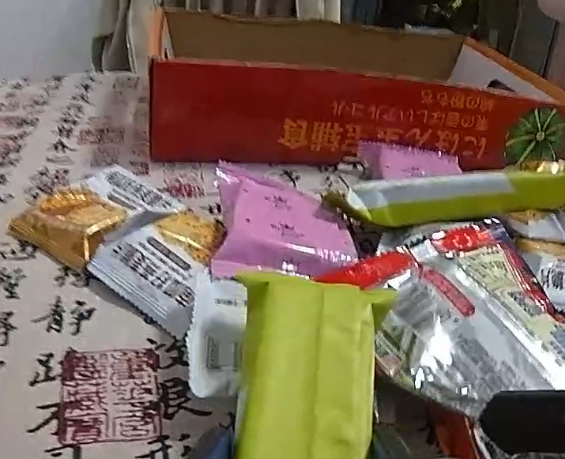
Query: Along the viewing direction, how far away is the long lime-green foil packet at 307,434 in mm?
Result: It's 136 mm away.
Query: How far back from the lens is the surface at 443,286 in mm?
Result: I'd estimate 219 mm.
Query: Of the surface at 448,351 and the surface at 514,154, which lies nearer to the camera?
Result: The surface at 448,351, I think.
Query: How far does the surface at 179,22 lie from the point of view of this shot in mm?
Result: The camera is 554 mm from the surface at 179,22.
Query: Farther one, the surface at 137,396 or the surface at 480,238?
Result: It's the surface at 480,238.
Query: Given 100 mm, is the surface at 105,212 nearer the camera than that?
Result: no
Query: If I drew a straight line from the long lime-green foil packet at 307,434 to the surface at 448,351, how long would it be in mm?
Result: I get 80 mm.
